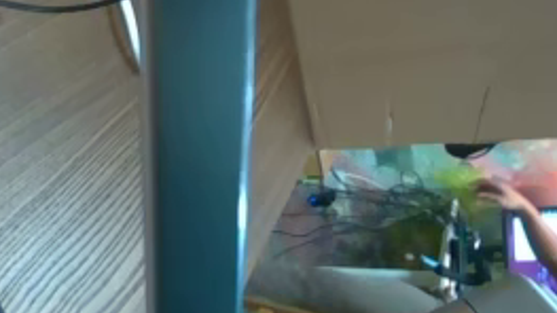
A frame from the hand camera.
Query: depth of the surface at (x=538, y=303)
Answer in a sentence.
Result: Seen from the camera, the surface at (x=538, y=303) lies at a depth of 5.5 inches.
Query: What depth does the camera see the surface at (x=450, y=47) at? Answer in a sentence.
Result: The surface at (x=450, y=47) lies at roughly 34.6 inches from the camera.
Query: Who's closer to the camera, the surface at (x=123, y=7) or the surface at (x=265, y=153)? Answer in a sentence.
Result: The nearer to the camera, of the surface at (x=123, y=7) and the surface at (x=265, y=153), is the surface at (x=123, y=7).
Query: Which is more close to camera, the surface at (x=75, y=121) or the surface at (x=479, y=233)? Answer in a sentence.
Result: Between the surface at (x=75, y=121) and the surface at (x=479, y=233), the lens is nearest to the surface at (x=75, y=121).
